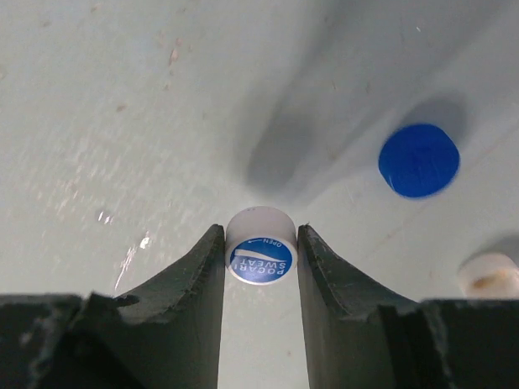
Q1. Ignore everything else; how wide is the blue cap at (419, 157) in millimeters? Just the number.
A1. 29

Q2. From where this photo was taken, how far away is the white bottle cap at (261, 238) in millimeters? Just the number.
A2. 131

